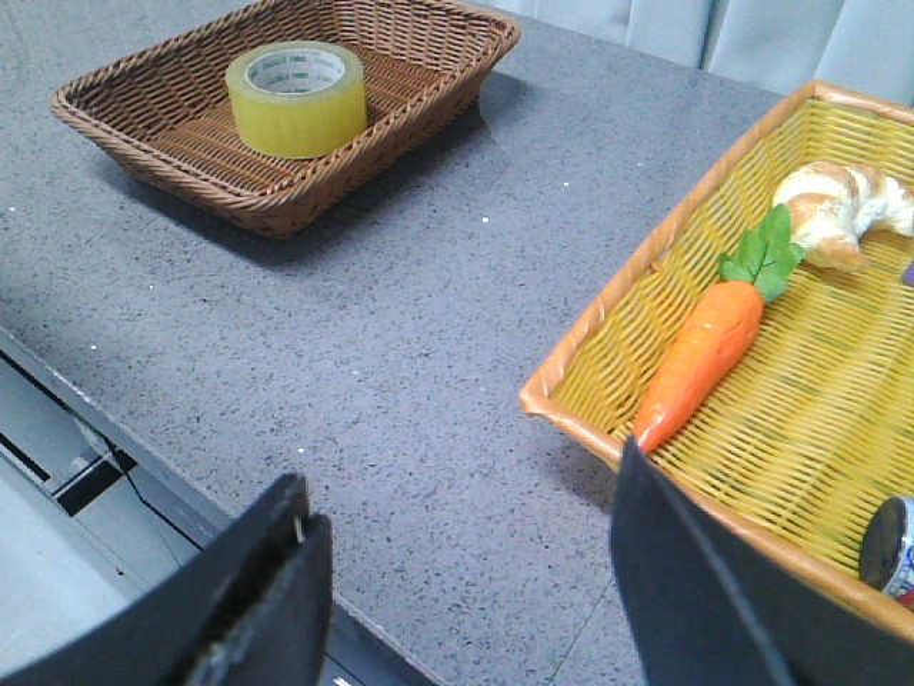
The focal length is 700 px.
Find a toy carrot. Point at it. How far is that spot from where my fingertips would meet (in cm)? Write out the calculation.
Where the fingertips would meet: pixel (470, 519), depth: about 11.7 cm
Toy carrot: pixel (719, 332), depth: about 40.9 cm
Forward = object depth - fingertip depth = 40.9 - 11.7 = 29.2 cm
Right of the fingertips: about 15.1 cm
Down from the fingertips: about -2.9 cm
Straight-line distance = sqrt(forward^2 + right^2 + down^2) = sqrt(29.2^2 + 15.1^2 + (-2.9)^2) = 33.0 cm
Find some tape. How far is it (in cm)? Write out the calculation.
Location: (316, 92)
Opposite edges: (231, 106), (365, 92)
Size in the image = sqrt((365 - 231)^2 + (106 - 92)^2) = 135 px
Physical size: about 10.7 cm
Distance = focal length * physical size / size in the image = 700 * 10.7 / 135 = 55.5 cm
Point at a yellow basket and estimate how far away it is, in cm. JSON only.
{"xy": [797, 443], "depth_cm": 39.4}
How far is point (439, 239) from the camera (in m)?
0.531
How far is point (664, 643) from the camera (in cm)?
9.1
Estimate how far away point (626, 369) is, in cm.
39.9
